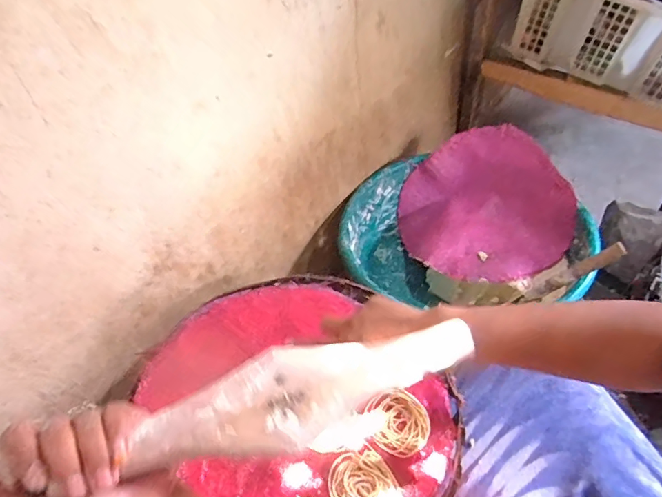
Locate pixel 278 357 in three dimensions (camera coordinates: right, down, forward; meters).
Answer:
(-0.038, 0.078, 0.329)

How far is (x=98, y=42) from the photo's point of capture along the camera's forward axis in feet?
1.457

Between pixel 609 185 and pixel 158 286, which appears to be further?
pixel 609 185

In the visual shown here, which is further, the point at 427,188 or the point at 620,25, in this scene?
the point at 427,188

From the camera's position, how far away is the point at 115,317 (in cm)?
59.0

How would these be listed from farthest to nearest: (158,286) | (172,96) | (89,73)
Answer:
(158,286) > (172,96) > (89,73)

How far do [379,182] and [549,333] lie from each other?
566 mm

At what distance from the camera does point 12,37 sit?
391mm

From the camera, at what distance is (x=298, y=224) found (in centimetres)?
83.2

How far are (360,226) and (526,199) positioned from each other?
32.7 centimetres

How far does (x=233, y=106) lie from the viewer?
0.604 metres

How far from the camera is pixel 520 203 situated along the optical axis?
0.903m

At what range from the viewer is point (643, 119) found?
886 millimetres

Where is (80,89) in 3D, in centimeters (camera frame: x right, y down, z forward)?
(-24.4, -15.5, 44.8)

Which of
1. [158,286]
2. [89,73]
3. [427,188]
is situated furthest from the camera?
[427,188]

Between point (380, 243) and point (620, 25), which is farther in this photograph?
point (380, 243)

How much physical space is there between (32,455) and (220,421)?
4.26 inches

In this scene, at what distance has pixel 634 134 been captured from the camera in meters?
1.150

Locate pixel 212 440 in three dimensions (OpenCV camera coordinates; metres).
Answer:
(-0.075, 0.122, 0.294)

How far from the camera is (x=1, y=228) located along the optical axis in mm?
449

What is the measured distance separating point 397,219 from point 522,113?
2.127 ft

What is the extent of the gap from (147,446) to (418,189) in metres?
0.797

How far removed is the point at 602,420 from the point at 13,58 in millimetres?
695
